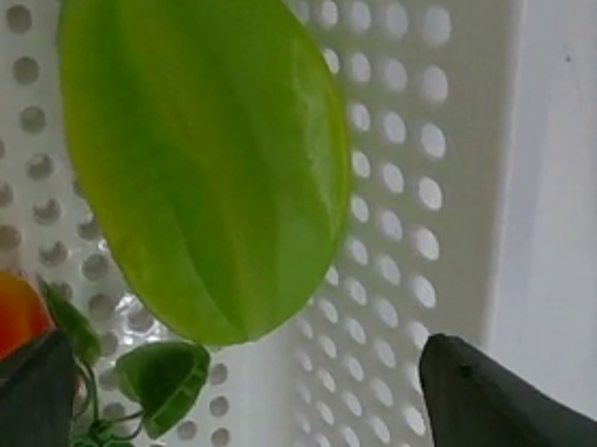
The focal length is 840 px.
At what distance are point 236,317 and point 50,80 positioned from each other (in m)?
0.072

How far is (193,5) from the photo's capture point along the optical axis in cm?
16.2

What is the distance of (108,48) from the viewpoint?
15.7 cm

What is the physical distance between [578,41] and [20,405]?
0.672 feet

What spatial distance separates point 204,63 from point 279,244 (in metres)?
0.044

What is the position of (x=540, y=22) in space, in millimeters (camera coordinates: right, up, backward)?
(41, 35, -146)

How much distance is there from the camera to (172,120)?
16.0 centimetres

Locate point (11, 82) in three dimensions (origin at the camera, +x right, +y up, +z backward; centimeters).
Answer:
(-6.7, 3.3, -19.4)

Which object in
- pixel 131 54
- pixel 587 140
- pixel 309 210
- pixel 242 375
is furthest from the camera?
pixel 587 140

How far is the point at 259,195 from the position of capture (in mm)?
174

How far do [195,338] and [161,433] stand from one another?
0.081 ft

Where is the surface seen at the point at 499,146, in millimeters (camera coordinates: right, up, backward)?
(36, 14, -153)

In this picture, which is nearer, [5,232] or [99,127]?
[99,127]

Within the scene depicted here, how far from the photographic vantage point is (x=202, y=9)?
16.2 cm

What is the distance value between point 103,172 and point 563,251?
179 millimetres

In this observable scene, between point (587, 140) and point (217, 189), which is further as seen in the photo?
point (587, 140)

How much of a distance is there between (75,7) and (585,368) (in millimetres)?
236

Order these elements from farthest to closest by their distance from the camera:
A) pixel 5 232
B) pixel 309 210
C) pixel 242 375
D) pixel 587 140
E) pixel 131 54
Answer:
1. pixel 587 140
2. pixel 242 375
3. pixel 5 232
4. pixel 309 210
5. pixel 131 54

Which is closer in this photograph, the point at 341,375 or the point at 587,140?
the point at 341,375

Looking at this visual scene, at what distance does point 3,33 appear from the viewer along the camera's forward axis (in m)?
0.189

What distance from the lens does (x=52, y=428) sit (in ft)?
0.426

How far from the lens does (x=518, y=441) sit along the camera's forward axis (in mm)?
99

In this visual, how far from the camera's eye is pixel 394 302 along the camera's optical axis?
19.3 cm
